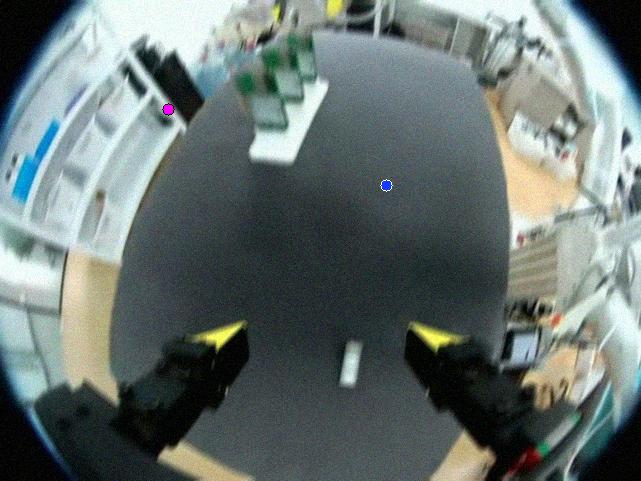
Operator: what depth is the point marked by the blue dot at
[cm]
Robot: I'd estimate 30.4 cm.
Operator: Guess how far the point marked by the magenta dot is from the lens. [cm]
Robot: It's roughly 111.6 cm from the lens.
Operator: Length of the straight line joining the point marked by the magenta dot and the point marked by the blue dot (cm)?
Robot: approx 173.1 cm
